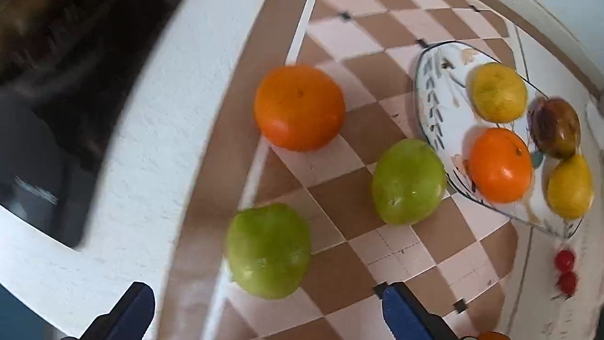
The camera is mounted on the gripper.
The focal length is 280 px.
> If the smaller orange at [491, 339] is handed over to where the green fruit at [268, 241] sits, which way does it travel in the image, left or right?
Left.
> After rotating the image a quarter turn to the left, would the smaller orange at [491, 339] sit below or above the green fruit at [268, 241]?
Above.
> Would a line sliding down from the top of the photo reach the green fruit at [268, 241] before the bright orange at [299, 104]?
No.
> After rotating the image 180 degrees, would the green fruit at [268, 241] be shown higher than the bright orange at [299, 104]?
Yes.
